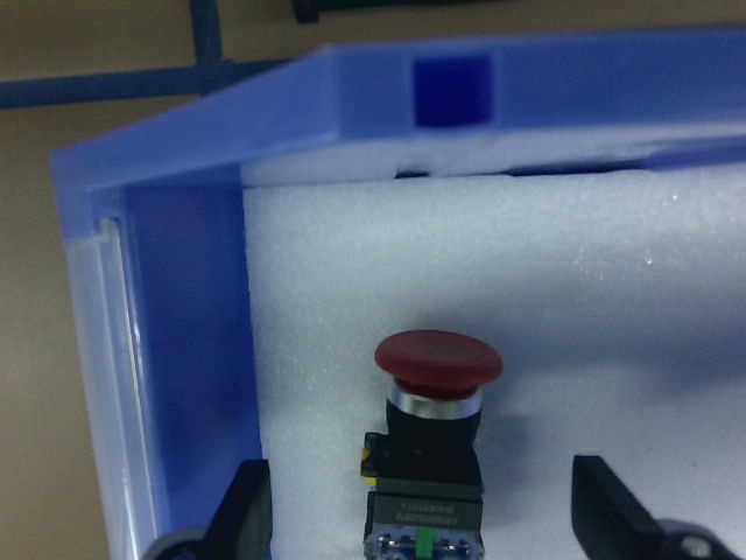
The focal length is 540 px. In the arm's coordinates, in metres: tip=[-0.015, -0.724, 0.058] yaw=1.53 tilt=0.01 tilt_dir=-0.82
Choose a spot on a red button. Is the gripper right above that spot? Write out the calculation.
Red button: at (434, 364)
Going straight down, the gripper lands at: (417, 468)
Error right in the picture: about 0.006 m
Error up in the picture: about 0.033 m
Picture right, in the arm's axes = (cos(yaw), sin(yaw)) = (cos(1.53), sin(1.53)) = (0.041, 0.999)
Picture up, in the arm's axes = (-sin(yaw), cos(yaw)) = (-0.999, 0.041)
Move = error right * picture right + error up * picture up = 0.006 * (0.041, 0.999) + 0.033 * (-0.999, 0.041) = (-0.033, 0.007) m
Goal = tip + move = (-0.015, -0.724) + (-0.033, 0.007) = (-0.048, -0.717) m
Length of the move = sqrt((-0.033)^2 + 0.007^2) = 0.034 m
Lined up (within 0.02 m)? 0.034 >= 0.02, so no
